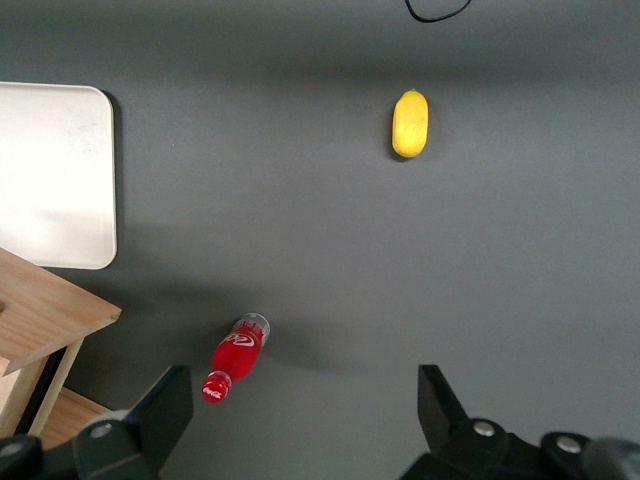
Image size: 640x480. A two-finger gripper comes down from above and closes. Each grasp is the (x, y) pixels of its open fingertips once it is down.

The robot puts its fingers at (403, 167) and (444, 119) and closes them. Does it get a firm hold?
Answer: No

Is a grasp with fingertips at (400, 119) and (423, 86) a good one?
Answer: No

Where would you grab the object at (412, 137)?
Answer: [[384, 123], [430, 127]]

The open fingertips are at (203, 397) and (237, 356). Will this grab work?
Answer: Yes

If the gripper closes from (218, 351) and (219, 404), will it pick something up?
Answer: Yes

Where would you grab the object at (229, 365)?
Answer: [[211, 352], [224, 403]]

